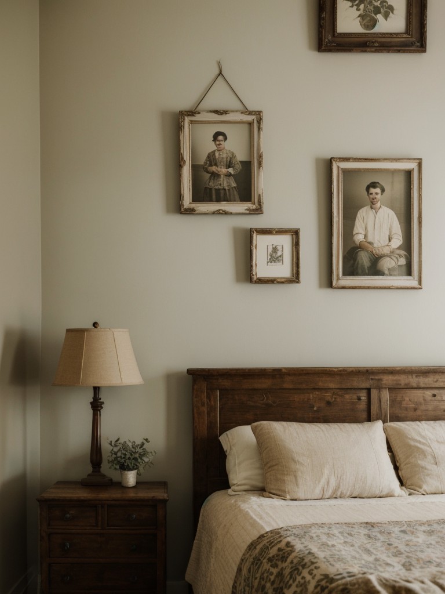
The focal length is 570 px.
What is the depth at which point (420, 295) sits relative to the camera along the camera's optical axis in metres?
2.96

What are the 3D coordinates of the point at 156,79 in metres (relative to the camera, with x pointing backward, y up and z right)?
(-2.92, 1.10, -0.33)

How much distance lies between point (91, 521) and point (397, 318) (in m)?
1.75

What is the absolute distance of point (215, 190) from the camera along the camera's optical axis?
2.88m

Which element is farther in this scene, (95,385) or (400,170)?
(400,170)

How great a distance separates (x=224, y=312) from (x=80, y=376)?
792 millimetres

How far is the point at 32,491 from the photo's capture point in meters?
2.78

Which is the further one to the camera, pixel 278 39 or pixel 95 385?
pixel 278 39

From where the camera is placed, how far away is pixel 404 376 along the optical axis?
2834 mm

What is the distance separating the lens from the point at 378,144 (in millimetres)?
2969

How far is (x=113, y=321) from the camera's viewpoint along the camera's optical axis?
2.87 m

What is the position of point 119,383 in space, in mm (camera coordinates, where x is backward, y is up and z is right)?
(-2516, -377, -451)

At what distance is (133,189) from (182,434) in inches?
49.1

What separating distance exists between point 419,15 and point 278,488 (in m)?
2.44

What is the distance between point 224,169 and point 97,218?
0.68m

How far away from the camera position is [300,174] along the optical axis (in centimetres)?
294

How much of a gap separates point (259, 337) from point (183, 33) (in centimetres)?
159

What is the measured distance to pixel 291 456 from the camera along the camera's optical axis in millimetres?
2367

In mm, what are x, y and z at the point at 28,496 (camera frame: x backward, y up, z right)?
(-2748, -955, -930)

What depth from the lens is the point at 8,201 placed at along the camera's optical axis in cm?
254
